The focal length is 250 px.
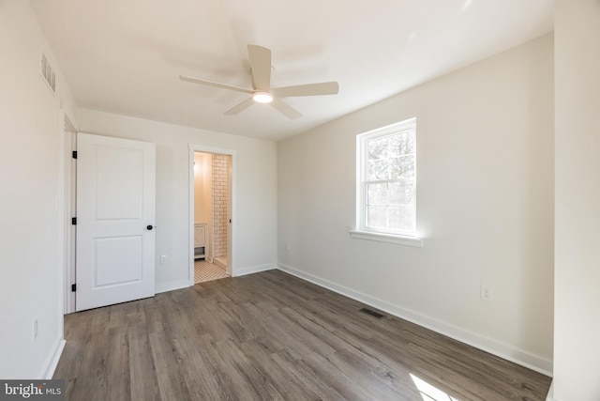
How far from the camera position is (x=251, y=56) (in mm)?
1602

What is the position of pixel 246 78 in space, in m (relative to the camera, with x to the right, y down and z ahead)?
(-0.51, -1.16, 2.35)

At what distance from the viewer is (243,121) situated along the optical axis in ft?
11.9

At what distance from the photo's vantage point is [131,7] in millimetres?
1524

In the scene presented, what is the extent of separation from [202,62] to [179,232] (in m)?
2.59

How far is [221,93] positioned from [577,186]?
294cm

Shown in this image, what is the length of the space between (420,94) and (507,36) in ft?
2.61

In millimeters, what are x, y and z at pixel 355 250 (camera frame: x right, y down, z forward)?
(748, 666, 3309)

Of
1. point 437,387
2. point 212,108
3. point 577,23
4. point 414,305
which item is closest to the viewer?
point 577,23

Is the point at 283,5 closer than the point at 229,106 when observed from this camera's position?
Yes

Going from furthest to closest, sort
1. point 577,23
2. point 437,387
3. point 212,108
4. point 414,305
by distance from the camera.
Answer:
point 212,108 > point 414,305 > point 437,387 > point 577,23

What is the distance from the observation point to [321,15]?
5.24ft

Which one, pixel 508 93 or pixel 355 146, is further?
pixel 355 146

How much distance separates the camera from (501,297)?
2031 mm

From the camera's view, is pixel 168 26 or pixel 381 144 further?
pixel 381 144

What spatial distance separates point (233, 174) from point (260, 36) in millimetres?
2784

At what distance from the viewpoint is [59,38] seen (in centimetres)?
179

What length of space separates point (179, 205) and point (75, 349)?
6.77ft

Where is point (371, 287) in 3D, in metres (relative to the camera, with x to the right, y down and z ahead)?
(0.90, 1.09, 3.09)

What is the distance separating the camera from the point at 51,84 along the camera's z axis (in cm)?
189

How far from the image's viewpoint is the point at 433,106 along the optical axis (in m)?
2.46

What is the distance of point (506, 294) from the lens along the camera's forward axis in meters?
2.00

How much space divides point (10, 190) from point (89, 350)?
1.68 metres
